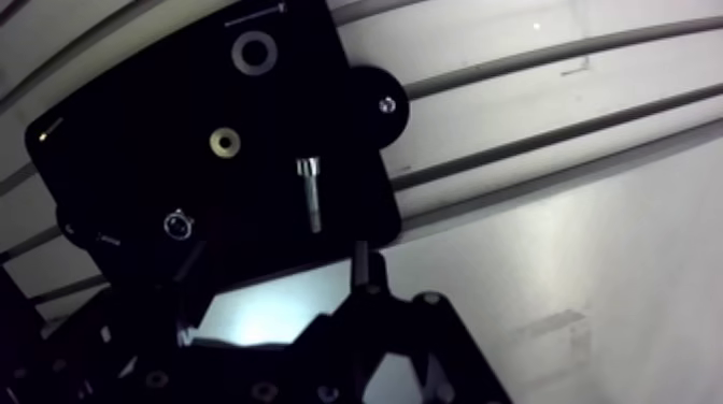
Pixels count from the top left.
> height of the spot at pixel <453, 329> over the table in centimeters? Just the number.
13.0
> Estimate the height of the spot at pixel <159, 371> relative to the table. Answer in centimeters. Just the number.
15.5
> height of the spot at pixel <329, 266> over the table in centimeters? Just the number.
0.0
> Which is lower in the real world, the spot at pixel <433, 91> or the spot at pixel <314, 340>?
spot at pixel <433, 91>
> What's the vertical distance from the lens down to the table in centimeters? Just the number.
21.4
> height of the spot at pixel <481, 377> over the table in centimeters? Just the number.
15.1
